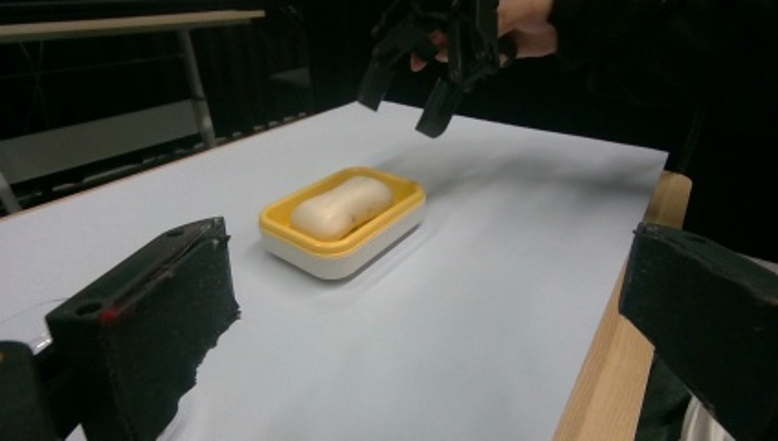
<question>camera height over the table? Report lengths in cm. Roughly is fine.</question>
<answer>It's 19 centimetres up.</answer>
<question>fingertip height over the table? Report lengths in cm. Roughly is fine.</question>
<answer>The drop is 13 centimetres.</answer>
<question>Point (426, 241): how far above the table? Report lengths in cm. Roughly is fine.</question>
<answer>It's 0 centimetres up.</answer>
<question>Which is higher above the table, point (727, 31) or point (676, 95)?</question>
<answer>It's point (727, 31).</answer>
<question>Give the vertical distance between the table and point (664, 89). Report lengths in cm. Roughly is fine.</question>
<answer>Its height is 11 centimetres.</answer>
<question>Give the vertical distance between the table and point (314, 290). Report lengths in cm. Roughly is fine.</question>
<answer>It's 0 centimetres up.</answer>
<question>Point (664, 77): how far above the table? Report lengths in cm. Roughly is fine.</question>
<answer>Its height is 12 centimetres.</answer>
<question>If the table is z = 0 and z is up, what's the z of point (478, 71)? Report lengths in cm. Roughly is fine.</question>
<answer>Its height is 14 centimetres.</answer>
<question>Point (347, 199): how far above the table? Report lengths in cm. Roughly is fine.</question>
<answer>Its height is 4 centimetres.</answer>
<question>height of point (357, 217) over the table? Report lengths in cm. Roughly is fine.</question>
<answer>It's 3 centimetres up.</answer>
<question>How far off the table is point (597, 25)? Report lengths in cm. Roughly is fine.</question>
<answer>It's 16 centimetres up.</answer>
